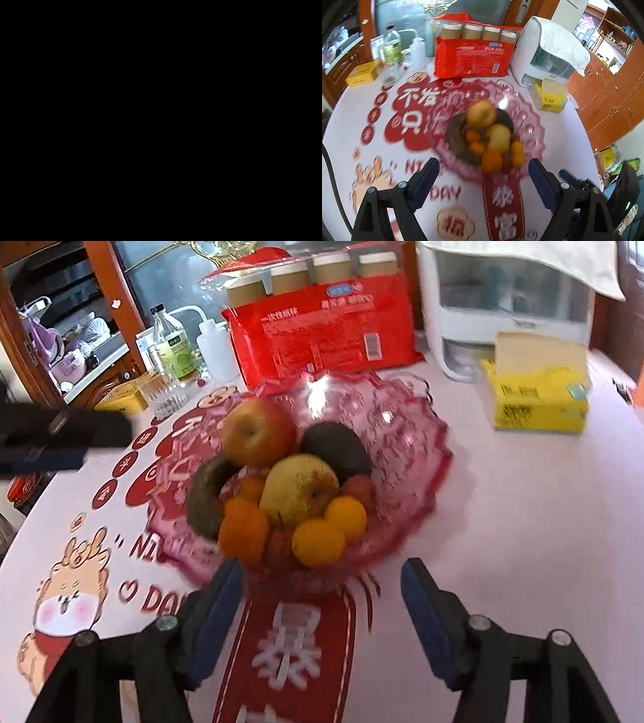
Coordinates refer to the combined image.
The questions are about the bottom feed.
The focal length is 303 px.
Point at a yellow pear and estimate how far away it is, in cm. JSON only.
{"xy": [298, 490], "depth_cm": 22.4}
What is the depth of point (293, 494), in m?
0.222
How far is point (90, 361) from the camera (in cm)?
115.9
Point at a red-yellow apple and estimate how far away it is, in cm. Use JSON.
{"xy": [258, 431], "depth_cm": 25.4}
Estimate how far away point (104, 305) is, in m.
1.511
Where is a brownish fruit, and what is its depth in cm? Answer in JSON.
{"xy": [204, 497], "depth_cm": 24.9}
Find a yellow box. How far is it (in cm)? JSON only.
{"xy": [538, 391], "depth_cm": 26.7}
